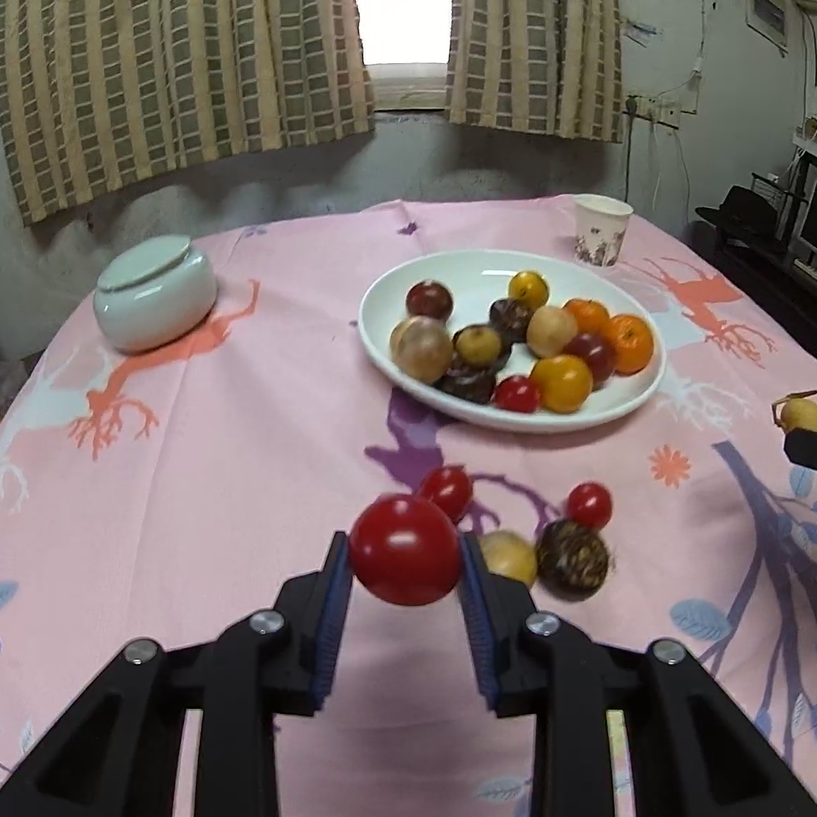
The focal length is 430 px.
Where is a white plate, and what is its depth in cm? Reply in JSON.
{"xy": [478, 276], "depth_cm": 40.7}
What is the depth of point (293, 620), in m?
0.079
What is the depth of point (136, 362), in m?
0.359
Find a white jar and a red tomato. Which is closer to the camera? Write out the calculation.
White jar: pixel (158, 288), depth ≈ 33.7 cm
Red tomato: pixel (404, 551), depth ≈ 10.1 cm
Comparison: 10.1 < 33.7
Answer: red tomato
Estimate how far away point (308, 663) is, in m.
0.070
